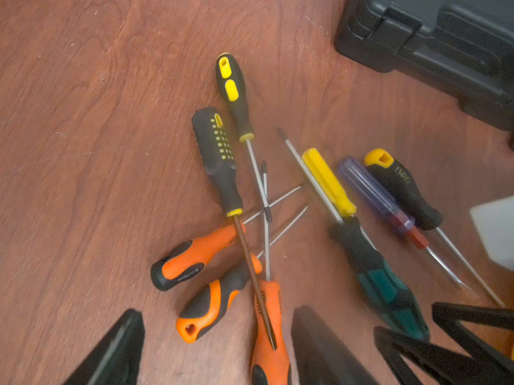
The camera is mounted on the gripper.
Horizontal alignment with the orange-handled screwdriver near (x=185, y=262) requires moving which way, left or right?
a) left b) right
a
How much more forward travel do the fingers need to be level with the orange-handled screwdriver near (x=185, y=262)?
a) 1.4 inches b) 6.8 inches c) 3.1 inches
c
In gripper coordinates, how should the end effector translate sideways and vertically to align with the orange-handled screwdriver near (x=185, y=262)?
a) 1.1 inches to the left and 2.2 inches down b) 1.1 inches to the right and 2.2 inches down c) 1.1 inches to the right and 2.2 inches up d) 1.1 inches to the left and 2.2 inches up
a
